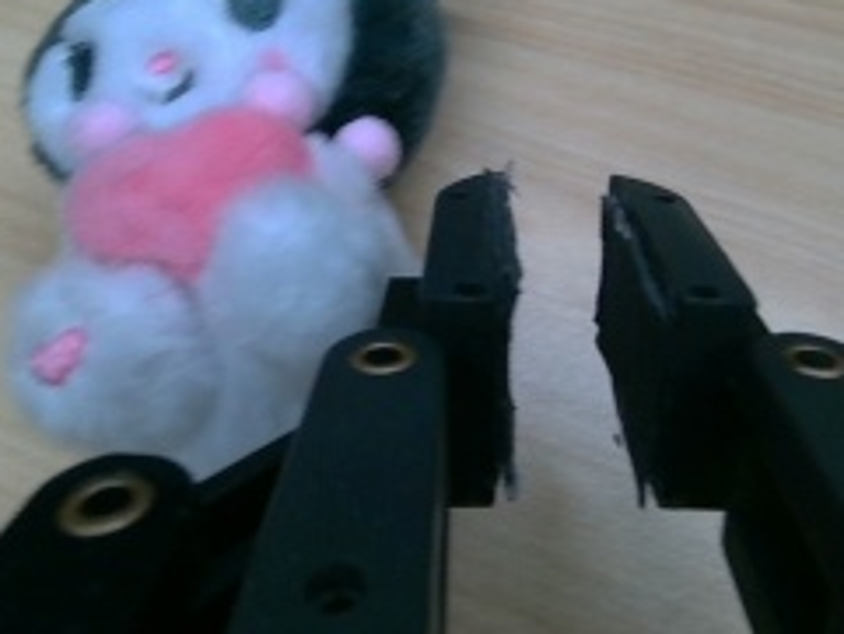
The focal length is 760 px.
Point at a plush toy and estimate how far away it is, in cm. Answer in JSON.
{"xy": [232, 82], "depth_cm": 11.1}
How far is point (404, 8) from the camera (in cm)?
12.4
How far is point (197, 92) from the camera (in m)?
0.112
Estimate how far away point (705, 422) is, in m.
0.078
